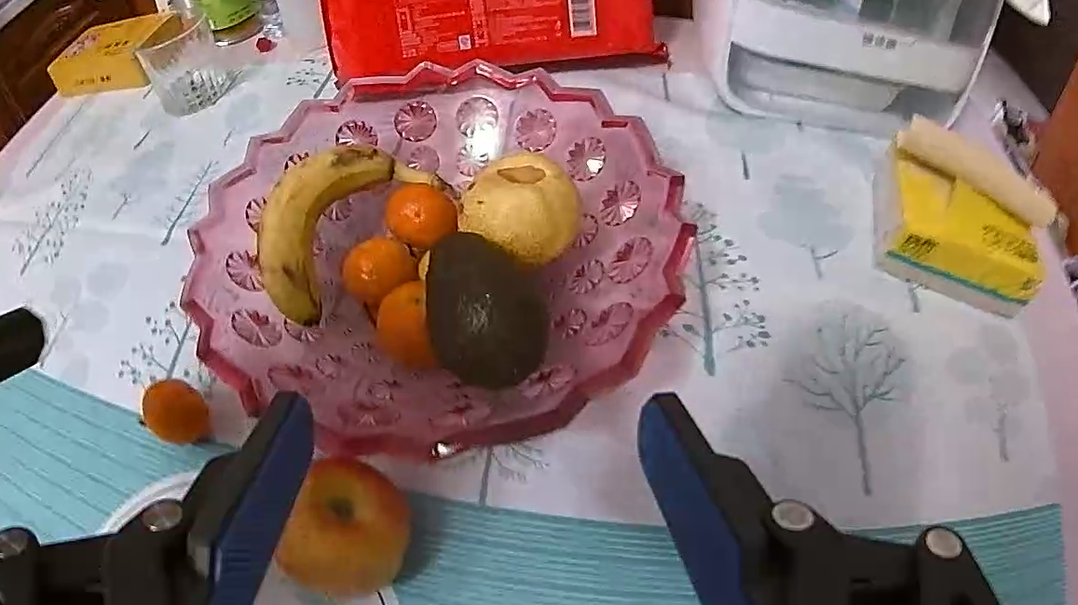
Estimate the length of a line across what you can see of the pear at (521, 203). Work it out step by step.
Actual size ≈ 6.1 cm
Endpoints: (475, 179), (577, 233)
Size in the image = √((577 - 475)² + (233 - 179)²) = 115 px
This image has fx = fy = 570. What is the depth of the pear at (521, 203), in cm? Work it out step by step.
Depth = focal length × actual size / size in the image = 570 × 6.1 / 115 = 30.2 cm
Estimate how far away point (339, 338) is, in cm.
31.4
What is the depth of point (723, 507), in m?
0.077
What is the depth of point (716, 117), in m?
0.436
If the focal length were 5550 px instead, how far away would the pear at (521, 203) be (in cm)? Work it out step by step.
Depth = focal length × actual size / size in the image = 5550 × 6.1 / 115 = 294.4 cm
